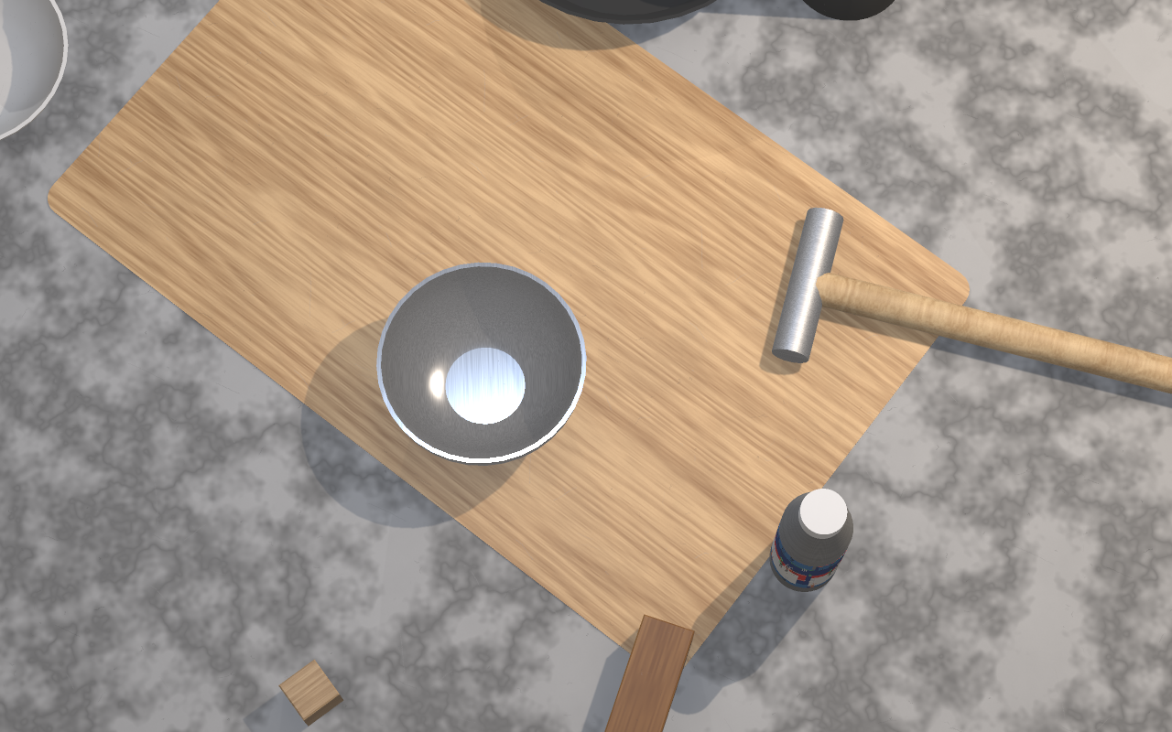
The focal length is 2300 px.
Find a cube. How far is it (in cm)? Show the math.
Position in the image: (310, 693)
Edge pixels: (296, 673), (325, 713)
Span in pixels = √((325 - 296)² + (713 - 673)²) = 49 px
Physical span ≈ 3.3 cm
Distance from the camera = focal length · physical span / span in pixels = 2300 · 3.3 / 49 = 154.9 cm
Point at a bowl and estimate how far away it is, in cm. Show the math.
Position in the image: (482, 363)
Edge pixels: (376, 364), (585, 364)
Span in pixels = 585 - 376 = 209 px
Physical span ≈ 14.4 cm
Distance from the camera = focal length · physical span / span in pixels = 2300 · 14.4 / 209 = 158.5 cm
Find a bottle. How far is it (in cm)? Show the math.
Position in the image: (811, 540)
Edge pixels: (779, 523), (843, 555)
Span in pixels = √((843 - 779)² + (555 - 523)²) = 72 px
Physical span ≈ 4.6 cm
Distance from the camera = focal length · physical span / span in pixels = 2300 · 4.6 / 72 = 146.9 cm
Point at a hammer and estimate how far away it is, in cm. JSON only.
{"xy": [938, 317], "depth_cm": 162.9}
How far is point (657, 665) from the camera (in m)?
1.544
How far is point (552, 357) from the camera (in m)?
1.629
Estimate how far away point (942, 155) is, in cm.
169.2
